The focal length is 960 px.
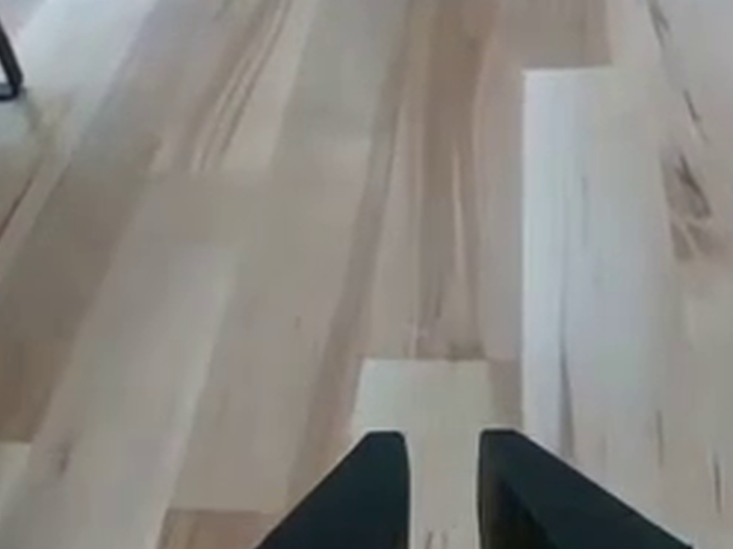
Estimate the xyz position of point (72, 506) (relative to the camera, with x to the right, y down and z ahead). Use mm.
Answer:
(-76, 60, 243)

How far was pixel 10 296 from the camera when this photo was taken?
0.305 meters

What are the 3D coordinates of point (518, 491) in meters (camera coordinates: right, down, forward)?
(0.014, 0.020, 0.087)

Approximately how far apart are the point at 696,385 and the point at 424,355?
0.237 ft

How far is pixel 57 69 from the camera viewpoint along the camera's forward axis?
40.9cm

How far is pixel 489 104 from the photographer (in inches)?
13.83

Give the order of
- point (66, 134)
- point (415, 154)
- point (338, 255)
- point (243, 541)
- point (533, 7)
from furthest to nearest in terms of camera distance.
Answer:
point (533, 7) → point (66, 134) → point (415, 154) → point (338, 255) → point (243, 541)

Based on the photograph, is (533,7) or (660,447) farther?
(533,7)

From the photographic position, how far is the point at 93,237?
12.72 inches

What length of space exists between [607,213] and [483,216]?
38mm

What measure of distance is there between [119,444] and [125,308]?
0.175 feet

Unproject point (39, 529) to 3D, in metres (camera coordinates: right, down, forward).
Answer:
(-0.083, 0.065, 0.239)

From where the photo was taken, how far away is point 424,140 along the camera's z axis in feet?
1.118

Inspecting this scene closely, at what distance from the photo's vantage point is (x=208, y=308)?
291mm

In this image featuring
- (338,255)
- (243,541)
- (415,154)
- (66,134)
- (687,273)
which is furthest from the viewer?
(66,134)

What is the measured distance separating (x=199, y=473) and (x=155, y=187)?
0.128 m

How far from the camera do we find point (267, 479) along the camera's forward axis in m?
0.242

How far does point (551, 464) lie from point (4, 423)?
21.1cm

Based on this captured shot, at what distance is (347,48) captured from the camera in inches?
15.47

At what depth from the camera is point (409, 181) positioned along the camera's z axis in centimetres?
32.5

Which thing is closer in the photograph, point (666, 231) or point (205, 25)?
point (666, 231)

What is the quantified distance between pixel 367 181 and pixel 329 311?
6.2 cm

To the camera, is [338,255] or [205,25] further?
[205,25]
